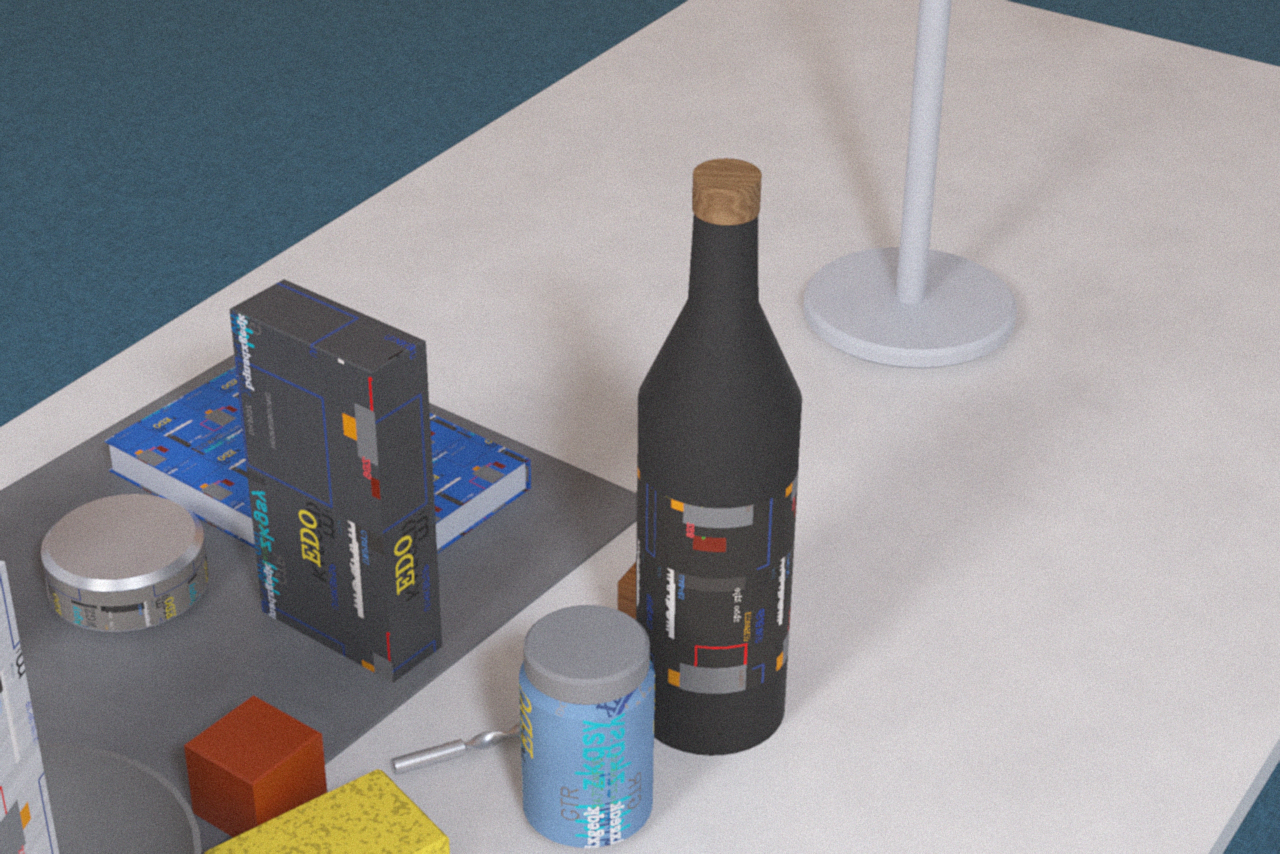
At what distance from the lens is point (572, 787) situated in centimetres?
102.7

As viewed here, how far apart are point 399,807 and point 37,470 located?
0.386m

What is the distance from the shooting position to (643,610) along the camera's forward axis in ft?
3.565

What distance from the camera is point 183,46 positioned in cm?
355.2

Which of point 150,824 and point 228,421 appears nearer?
point 150,824

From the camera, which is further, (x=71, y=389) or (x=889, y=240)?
(x=889, y=240)

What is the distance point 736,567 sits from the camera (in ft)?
3.431

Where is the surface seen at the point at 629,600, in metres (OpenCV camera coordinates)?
(-0.006, 0.091, 1.181)

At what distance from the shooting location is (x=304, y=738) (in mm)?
1046

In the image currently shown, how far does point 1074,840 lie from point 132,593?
19.32 inches

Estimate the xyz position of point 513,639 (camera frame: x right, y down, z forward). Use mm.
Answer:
(-67, 112, 1183)

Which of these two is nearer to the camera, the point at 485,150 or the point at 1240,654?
the point at 1240,654

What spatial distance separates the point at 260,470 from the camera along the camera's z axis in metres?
1.137

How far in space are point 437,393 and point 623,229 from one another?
0.786 ft

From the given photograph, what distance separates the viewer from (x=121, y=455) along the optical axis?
50.84 inches

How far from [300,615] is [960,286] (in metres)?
0.521

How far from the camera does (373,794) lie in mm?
1049
